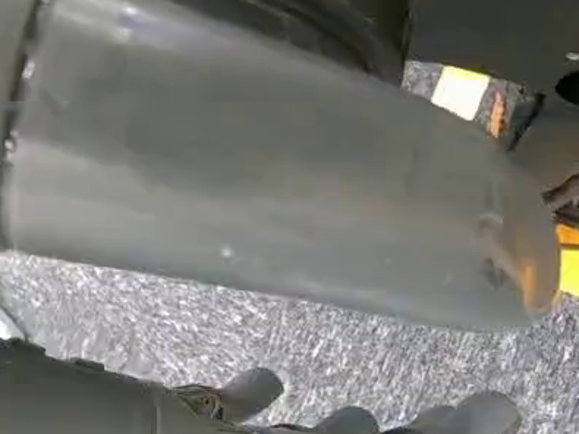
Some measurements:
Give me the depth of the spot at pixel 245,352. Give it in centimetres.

Roughly 92.0 centimetres

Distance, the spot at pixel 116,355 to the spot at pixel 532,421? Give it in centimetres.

Roughly 70.0 centimetres

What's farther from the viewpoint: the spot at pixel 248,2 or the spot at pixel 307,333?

The spot at pixel 307,333

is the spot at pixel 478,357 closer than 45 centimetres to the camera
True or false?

False

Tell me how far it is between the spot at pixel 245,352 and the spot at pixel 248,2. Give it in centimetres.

Roughly 81.2 centimetres

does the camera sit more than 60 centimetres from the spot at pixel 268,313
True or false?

True

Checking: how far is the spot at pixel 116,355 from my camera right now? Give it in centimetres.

Roughly 108.5 centimetres

